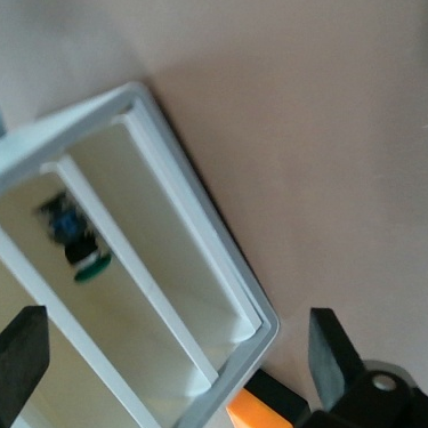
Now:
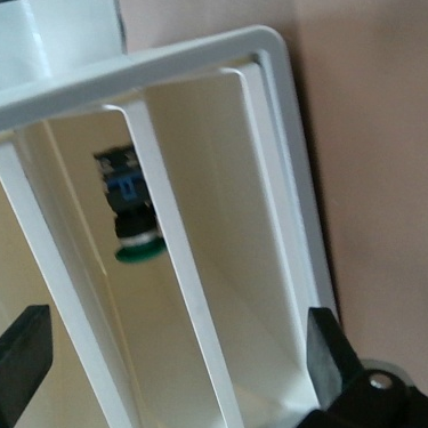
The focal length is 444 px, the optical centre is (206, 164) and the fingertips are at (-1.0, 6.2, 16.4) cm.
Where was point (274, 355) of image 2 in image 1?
[215, 314]
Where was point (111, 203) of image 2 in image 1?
[59, 240]
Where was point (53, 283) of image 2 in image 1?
[42, 302]
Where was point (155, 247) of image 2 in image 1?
[101, 263]
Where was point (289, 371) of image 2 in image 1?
[230, 320]
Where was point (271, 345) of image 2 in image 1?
[210, 309]
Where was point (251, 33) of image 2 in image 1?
[128, 88]
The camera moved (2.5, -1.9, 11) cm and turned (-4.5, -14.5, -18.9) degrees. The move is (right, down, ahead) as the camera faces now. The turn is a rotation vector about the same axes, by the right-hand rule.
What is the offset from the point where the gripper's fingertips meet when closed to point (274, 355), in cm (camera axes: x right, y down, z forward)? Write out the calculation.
In image 1: (215, 314)
Lens distortion: small
Without the rotation = (215, 314) rotated by (4.5, 14.5, 18.9) degrees = (282, 293)
Disparity in y = 293 - 355 = -62 px
Pixels from centre = 293 - 164 = 129 px
Depth = (focal length × move down - pixels from centre × move ahead) / disparity = (444 × (-1.9) - 129 × 11) / (-62) = (-843.6 - 1419) / (-62) = -2262.6 / (-62) = 36.5 cm
Right of the camera = (x - centre x) × depth / focal length = (274 - 206) × 36.5 / 444 = 5.6 cm
Down from the camera = (y - centre y) × depth / focal length = (355 - 164) × 36.5 / 444 = 15.7 cm
Offset = (right, down, depth) - fingertips = (5.6, 15.7, 36.5) - (-1.0, 6.2, 16.4) = (6.6, 9.5, 20.1) cm
Would closing now pinch that exact spot? no
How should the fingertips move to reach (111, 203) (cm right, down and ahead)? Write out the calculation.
In image 1: (59, 240)
Lens distortion: small
Without the rotation = (59, 240) rotated by (4.5, 14.5, 18.9) degrees = (165, 171)
Disparity in x = 165 - 111 = 54 px
Pixels from centre = 165 - 206 = -41 px
Depth = (focal length × move right - pixels from centre × move ahead) / disparity = (444 × 2.5 - (-41) × 11) / 54 = (1110 - (-451)) / 54 = 1561 / 54 = 28.9 cm
Right of the camera = (x - centre x) × depth / focal length = (111 - 206) × 28.9 / 444 = -6.2 cm
Down from the camera = (y - centre y) × depth / focal length = (203 - 164) × 28.9 / 444 = 2.5 cm
Offset = (right, down, depth) - fingertips = (-6.2, 2.5, 28.9) - (-1.0, 6.2, 16.4) = (-5.2, -3.7, 12.5) cm
Would closing now pinch that exact spot? no
